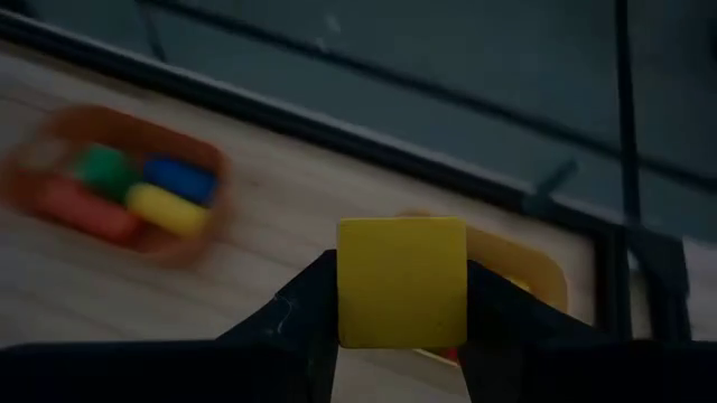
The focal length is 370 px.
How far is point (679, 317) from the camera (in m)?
0.332
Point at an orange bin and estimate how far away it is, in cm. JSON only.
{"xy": [83, 124], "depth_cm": 31.3}
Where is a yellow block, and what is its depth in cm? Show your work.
Pixel: (401, 278)
Edges: (402, 217), (402, 347)
Size in the image = 347 − 217 = 130 px
Physical size ≈ 3.0 cm
Depth = focal length × physical size / size in the image = 370 × 3.0 / 130 = 8.5 cm
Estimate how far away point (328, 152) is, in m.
0.388
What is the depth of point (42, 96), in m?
0.375
